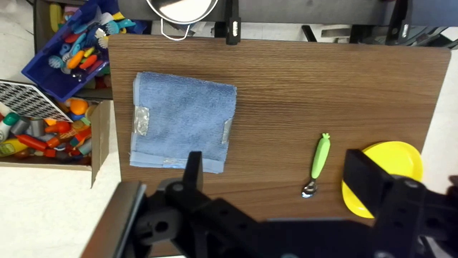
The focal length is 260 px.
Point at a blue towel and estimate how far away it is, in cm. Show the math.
Position in the image: (183, 114)
Edge pixels: (133, 118), (231, 126)
Size in the image = sqrt((231 - 133)**2 + (126 - 118)**2) = 98 px
True size ~ 15.9 cm
Depth = focal length * true size / size in the image = 260 * 15.9 / 98 = 42.2 cm
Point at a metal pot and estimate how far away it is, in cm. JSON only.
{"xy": [183, 22], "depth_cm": 36.9}
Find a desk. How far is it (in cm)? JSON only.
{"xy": [268, 89], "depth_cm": 46.0}
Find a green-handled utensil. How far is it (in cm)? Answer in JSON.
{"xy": [320, 156], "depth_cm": 49.6}
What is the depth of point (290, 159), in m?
0.510
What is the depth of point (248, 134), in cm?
48.1
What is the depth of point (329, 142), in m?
0.492
